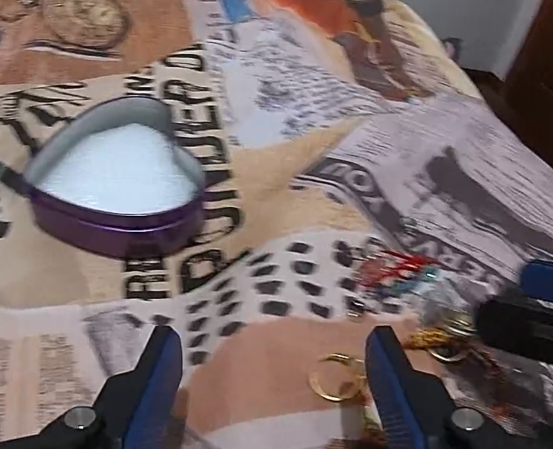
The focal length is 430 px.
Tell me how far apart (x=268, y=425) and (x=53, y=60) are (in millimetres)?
454

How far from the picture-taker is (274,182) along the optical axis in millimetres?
258

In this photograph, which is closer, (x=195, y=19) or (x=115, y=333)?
(x=115, y=333)

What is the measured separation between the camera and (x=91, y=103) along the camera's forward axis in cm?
29.9

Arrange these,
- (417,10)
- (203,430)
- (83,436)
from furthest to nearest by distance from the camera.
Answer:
(417,10) > (203,430) > (83,436)

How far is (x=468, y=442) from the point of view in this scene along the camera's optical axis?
0.222 ft

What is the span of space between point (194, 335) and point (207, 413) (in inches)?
1.81

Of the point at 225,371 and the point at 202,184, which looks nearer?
the point at 225,371

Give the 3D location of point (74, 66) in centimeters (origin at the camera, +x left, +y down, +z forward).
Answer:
(23.1, -18.2, 42.5)

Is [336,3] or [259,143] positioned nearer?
[259,143]

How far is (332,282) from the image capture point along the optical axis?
0.19 m

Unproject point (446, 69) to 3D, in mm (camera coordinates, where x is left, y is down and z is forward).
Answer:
(-260, -237, 583)

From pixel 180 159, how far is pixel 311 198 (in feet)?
0.26

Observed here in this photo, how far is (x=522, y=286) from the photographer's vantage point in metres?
0.18

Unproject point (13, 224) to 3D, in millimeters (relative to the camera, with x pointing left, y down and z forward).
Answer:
(154, 0, 215)

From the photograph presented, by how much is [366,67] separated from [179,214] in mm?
367

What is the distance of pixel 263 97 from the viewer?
1.087 feet

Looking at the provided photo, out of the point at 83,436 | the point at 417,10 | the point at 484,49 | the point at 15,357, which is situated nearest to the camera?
the point at 83,436

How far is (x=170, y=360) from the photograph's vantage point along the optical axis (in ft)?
0.35

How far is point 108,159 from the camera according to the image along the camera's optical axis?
9.11 inches

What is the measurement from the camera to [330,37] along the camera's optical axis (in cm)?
56.7

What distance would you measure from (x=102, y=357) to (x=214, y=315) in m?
0.06

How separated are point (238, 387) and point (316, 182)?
0.417 feet
